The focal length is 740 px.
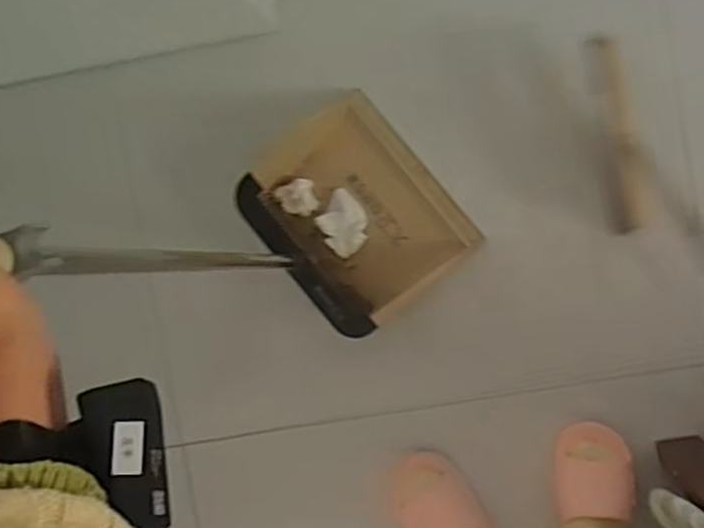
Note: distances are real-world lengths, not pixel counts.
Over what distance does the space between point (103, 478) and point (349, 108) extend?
2.676ft

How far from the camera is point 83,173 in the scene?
1.10 m

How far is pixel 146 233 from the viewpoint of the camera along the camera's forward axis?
113.8cm

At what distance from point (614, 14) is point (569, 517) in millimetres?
704

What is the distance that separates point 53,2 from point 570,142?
677 millimetres

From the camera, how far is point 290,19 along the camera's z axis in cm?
123.8

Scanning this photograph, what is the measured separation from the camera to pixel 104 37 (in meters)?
0.98

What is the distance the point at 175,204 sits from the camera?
1162 mm

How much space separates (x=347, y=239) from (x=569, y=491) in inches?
18.49

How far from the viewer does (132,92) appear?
3.744 ft

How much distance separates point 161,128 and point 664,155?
73.7cm

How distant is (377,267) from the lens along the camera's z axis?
1.08 metres

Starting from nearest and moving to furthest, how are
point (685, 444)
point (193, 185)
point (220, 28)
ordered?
point (685, 444), point (220, 28), point (193, 185)

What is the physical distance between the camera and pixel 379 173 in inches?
42.14

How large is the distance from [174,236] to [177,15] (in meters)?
0.33

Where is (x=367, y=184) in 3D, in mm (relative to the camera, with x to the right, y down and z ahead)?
(27, -113, 1074)

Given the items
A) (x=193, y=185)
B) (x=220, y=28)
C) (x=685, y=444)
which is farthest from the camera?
(x=193, y=185)

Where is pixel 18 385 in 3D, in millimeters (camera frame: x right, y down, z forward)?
(-153, 57, 352)

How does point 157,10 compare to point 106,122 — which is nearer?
point 157,10

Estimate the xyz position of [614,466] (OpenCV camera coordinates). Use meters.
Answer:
(0.357, 0.274, 0.955)

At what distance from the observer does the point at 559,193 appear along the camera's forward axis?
102.7 cm

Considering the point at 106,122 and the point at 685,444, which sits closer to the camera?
the point at 685,444
